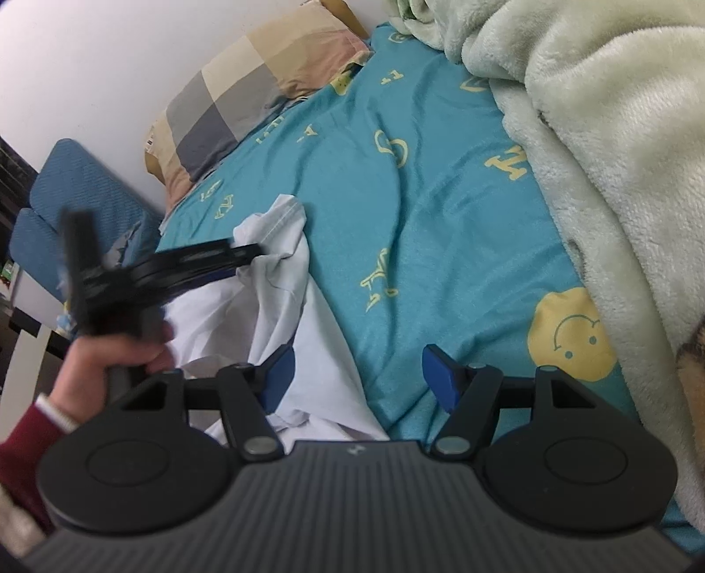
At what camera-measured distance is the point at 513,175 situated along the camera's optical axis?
10.81 inches

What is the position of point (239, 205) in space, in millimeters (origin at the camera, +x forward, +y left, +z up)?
(535, 209, 124)

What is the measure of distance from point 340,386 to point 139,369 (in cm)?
15.1

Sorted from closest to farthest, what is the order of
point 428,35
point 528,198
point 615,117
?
1. point 615,117
2. point 528,198
3. point 428,35

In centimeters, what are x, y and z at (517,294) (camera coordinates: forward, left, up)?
(21.9, -11.5, -1.3)

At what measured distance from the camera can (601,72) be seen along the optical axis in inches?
3.82

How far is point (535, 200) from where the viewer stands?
24.8 cm

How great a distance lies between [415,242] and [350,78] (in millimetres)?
532

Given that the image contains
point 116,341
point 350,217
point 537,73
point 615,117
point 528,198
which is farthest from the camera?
point 350,217

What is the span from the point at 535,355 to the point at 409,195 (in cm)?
20.9

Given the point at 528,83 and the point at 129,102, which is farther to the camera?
the point at 129,102

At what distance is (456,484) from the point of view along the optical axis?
46mm

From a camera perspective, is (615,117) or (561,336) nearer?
(615,117)

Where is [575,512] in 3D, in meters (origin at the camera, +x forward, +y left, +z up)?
(0.033, -0.035, -0.038)

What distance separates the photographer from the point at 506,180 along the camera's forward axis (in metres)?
0.277

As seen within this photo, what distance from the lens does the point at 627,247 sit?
122 millimetres

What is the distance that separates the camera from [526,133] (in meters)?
0.194

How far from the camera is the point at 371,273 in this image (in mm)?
295

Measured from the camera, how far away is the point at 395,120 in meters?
0.428

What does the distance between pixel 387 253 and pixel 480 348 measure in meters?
0.123

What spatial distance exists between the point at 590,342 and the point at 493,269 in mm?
97

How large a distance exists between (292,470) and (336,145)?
0.480 meters

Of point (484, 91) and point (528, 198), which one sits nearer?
point (528, 198)
